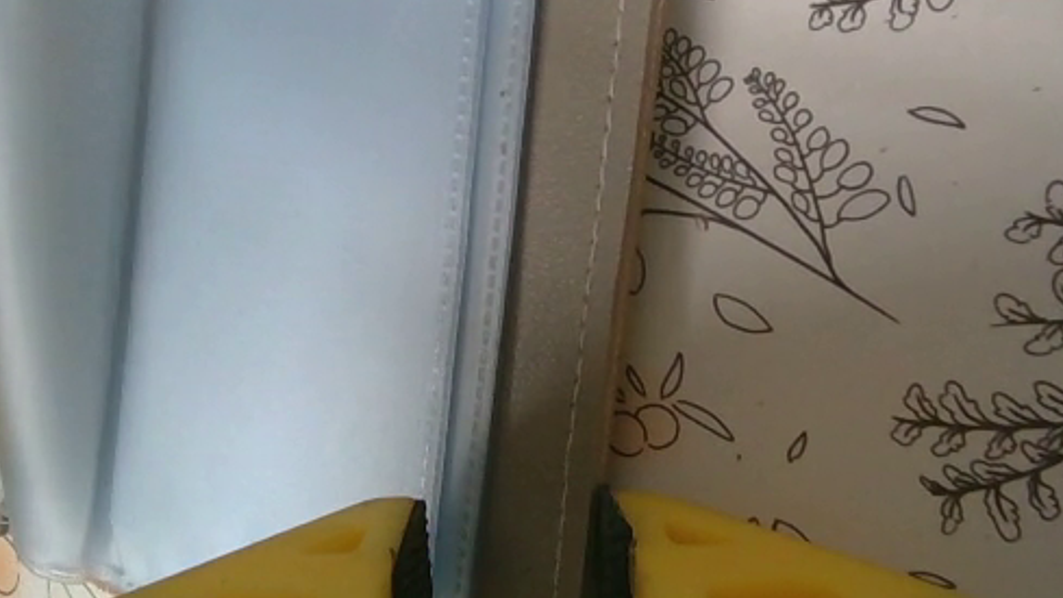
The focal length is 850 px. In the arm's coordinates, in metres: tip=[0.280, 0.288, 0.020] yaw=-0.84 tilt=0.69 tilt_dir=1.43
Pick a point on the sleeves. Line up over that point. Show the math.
Sleeves: at (311, 233)
Spot straight below the gripper: (512, 533)
Offset right in the image ≈ -0.023 m
Offset up in the image ≈ 0.034 m
Image right, in the arm's axes = (cos(yaw), sin(yaw)) = (cos(-0.84), sin(-0.84)) = (0.667, -0.745)
Image up, in the arm's axes = (-sin(yaw), cos(yaw)) = (0.745, 0.667)
Move = offset right × image right + offset up × image up = -0.023 × (0.667, -0.745) + 0.034 × (0.745, 0.667) = (0.010, 0.040) m
Goal = tip + move = (0.280, 0.288) + (0.010, 0.040) = (0.290, 0.328) m
Length of the move = √(0.010² + 0.040²) = 0.041 m
Already lined up (within 0.02 m)? 0.041 ≥ 0.02, so no
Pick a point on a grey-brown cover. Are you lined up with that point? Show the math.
Grey-brown cover: at (570, 233)
Spot straight below the gripper: (512, 533)
Offset right in the image ≈ 0.008 m
Offset up in the image ≈ 0.033 m
Image right, in the arm's axes = (cos(yaw), sin(yaw)) = (cos(-0.84), sin(-0.84)) = (0.667, -0.745)
Image up, in the arm's axes = (-sin(yaw), cos(yaw)) = (0.745, 0.667)
Move = offset right × image right + offset up × image up = 0.008 × (0.667, -0.745) + 0.033 × (0.745, 0.667) = (0.030, 0.016) m
Goal = tip + move = (0.280, 0.288) + (0.030, 0.016) = (0.310, 0.304) m
Length of the move = √(0.030² + 0.016²) = 0.034 m
Lined up (within 0.02 m)? 0.034 ≥ 0.02, so no
